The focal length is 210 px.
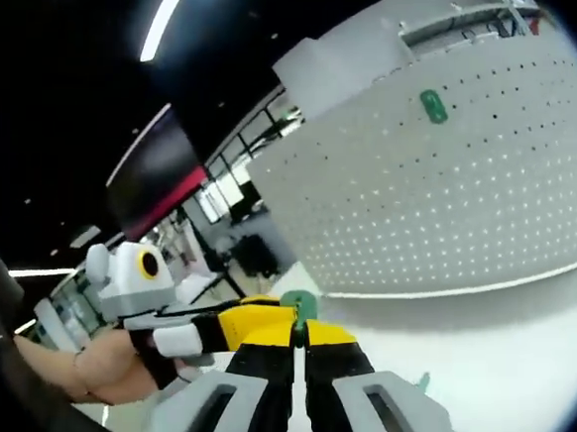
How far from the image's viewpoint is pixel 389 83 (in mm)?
203

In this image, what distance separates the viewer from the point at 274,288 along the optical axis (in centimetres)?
68.7

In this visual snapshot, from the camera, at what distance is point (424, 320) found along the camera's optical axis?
0.274 meters

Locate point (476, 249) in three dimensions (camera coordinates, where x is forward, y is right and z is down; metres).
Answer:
(0.223, 0.287, 0.048)

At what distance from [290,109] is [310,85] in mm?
1075

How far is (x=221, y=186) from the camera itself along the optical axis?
546.5 centimetres

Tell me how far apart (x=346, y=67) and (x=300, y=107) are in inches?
34.02

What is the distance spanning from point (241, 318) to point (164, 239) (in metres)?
4.789

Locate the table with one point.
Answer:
(514,354)

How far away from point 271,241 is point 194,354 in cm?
257.3

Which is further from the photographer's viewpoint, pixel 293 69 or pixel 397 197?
pixel 293 69

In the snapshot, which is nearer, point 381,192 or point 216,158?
point 381,192

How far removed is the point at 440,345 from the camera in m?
0.212

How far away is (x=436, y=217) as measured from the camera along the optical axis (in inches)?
9.85

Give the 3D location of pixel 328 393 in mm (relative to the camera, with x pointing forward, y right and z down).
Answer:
(46, 11, 54)

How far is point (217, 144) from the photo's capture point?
15.467 feet

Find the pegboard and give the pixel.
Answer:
(474, 206)

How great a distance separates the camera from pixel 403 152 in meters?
0.241

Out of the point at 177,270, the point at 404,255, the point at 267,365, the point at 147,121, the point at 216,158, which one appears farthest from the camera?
the point at 216,158
